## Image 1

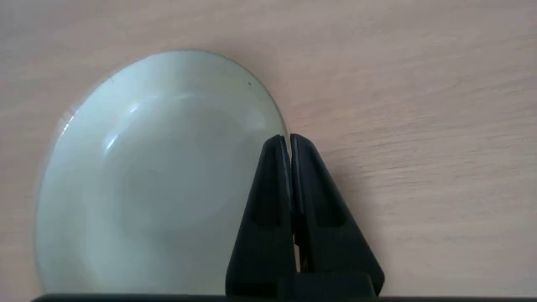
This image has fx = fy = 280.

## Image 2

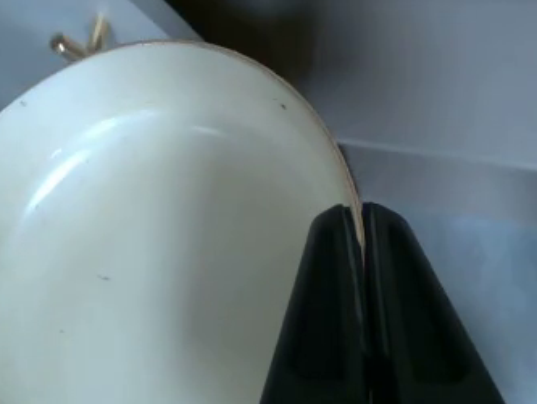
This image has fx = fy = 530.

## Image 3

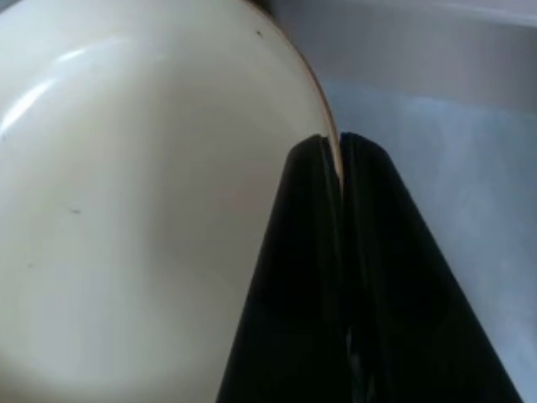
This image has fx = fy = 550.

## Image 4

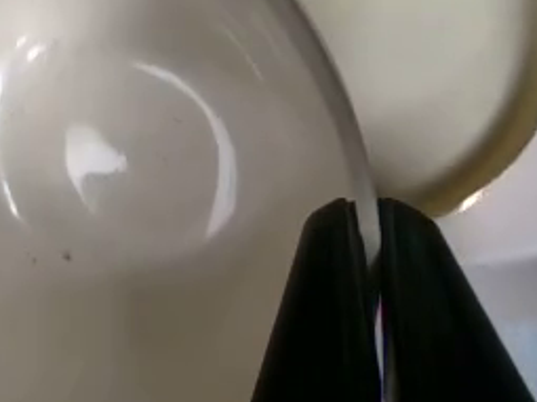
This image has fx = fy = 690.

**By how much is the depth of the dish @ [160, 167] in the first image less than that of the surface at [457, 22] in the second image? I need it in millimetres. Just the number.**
371

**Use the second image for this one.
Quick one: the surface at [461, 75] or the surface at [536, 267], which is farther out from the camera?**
surface at [536, 267]

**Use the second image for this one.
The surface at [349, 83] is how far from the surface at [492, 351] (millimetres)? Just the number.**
518

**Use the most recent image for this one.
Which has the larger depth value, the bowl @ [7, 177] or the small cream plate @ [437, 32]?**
small cream plate

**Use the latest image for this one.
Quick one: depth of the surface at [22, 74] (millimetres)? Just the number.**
192

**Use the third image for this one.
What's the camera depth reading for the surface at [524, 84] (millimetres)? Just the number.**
602

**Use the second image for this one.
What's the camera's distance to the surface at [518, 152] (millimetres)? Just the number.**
492

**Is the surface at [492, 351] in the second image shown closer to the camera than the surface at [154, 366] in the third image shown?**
No.

